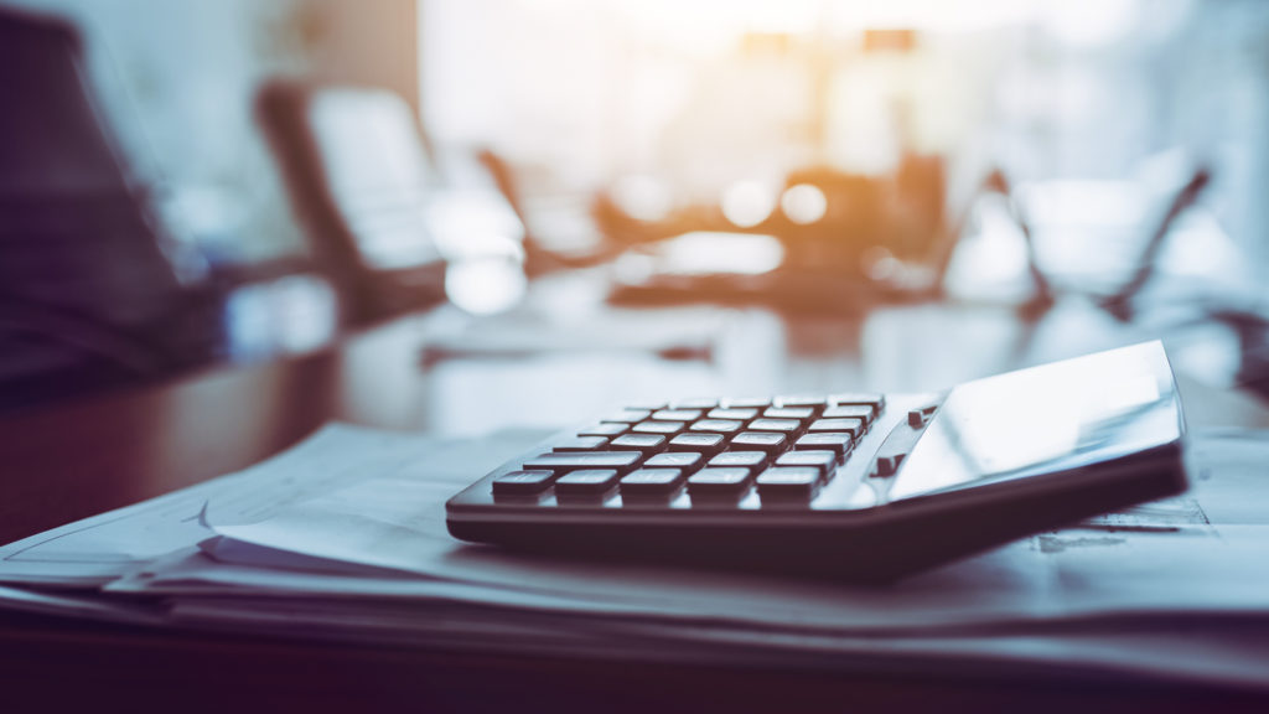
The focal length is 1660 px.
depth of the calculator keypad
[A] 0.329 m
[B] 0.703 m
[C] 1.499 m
A

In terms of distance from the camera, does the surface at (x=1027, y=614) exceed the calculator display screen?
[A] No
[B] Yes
A

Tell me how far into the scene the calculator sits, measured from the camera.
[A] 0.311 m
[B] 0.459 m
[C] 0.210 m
A

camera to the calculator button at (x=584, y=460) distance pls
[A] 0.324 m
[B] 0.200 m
A

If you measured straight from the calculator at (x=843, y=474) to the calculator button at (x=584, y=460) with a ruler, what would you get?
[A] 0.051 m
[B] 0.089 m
A

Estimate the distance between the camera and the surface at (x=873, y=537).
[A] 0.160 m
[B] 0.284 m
B

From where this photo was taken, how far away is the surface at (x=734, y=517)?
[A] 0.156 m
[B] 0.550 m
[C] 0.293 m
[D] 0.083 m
C

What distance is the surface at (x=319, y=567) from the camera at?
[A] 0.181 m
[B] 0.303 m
B

